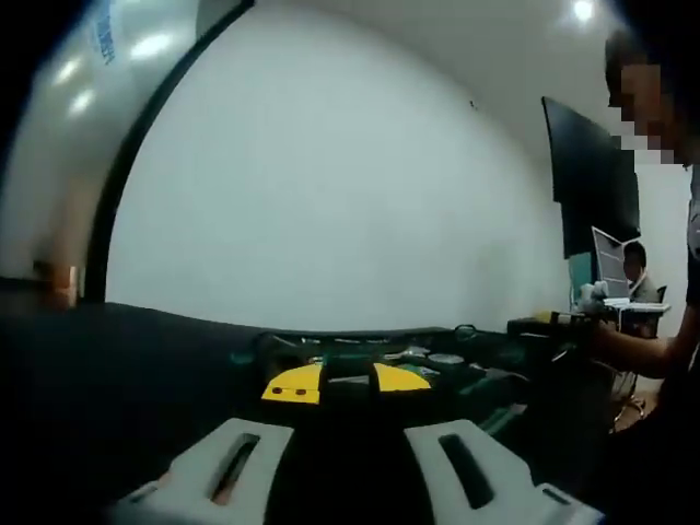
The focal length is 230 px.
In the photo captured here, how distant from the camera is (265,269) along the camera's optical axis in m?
0.622

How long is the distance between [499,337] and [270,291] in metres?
0.617

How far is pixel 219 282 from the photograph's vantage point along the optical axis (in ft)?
1.833

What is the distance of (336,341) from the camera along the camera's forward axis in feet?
1.250

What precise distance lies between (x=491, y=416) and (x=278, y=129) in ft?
2.814

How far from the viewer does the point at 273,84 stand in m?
0.654

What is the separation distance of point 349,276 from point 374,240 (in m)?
0.157

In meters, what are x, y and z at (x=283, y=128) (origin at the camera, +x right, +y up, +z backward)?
(-0.240, 0.454, -0.669)

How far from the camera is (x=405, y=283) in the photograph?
0.840 metres

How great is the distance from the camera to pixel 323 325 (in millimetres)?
688

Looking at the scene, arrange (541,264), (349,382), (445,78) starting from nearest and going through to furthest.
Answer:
(349,382), (445,78), (541,264)

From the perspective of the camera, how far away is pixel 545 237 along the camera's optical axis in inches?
65.24

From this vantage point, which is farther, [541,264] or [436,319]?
[541,264]

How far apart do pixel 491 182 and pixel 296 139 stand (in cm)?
117.7

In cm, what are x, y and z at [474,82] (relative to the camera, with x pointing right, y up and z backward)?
(95.2, 142.5, -123.8)

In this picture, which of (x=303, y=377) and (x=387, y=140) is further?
(x=387, y=140)

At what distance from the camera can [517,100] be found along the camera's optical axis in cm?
119.7

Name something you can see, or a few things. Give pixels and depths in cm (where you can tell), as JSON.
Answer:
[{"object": "wall screen", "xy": [591, 176]}, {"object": "open toolbox", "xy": [350, 368], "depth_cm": 24.3}, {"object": "glass partition", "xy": [77, 132]}, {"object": "black table", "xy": [98, 372]}]
